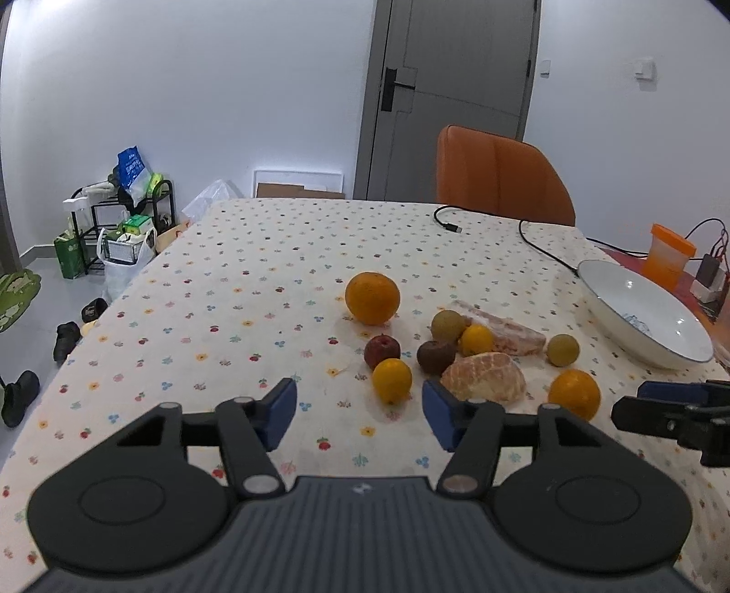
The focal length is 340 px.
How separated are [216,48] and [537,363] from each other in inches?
73.02

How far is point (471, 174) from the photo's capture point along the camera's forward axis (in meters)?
0.653

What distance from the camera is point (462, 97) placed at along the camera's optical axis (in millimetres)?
1457

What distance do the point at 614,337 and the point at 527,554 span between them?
325mm

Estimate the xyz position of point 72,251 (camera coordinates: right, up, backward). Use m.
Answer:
(-1.686, 0.314, -1.423)

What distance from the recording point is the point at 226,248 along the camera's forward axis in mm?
349

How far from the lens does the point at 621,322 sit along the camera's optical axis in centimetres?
24.5

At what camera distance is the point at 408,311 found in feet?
0.936

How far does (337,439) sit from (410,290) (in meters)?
0.176

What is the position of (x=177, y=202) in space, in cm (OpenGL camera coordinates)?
(-102.4, 56.7, -162.8)

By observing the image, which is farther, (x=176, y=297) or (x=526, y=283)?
(x=526, y=283)

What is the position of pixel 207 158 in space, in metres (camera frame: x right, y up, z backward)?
(-0.806, 0.763, -1.528)

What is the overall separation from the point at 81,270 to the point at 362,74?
1.939 m

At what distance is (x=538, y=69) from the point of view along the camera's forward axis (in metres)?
1.307

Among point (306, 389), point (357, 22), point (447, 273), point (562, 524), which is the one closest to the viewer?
point (562, 524)

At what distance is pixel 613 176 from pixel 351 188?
49.75 inches

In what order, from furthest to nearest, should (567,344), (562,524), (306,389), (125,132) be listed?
(125,132) > (567,344) > (306,389) > (562,524)

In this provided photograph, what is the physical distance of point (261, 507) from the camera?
5.1 centimetres

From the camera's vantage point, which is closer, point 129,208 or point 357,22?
point 357,22

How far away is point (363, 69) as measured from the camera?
1371 millimetres

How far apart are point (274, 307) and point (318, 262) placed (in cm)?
9.0

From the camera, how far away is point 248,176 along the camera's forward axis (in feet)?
5.288
